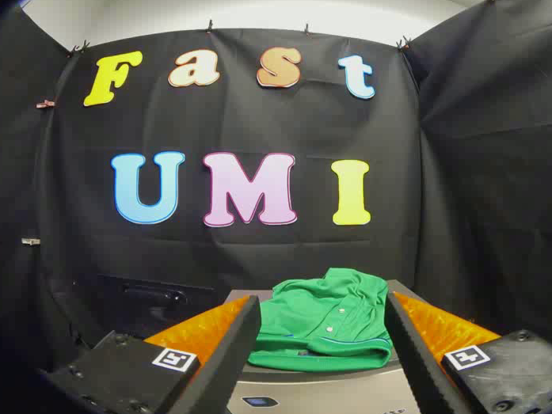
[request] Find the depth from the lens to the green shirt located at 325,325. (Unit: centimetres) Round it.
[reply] 32 cm
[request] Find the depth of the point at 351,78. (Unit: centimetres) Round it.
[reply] 106 cm
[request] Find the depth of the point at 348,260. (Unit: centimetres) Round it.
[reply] 103 cm
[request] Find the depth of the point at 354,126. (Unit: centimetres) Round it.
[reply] 106 cm
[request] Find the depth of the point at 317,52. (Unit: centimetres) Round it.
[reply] 106 cm
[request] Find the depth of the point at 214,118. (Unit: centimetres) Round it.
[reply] 101 cm
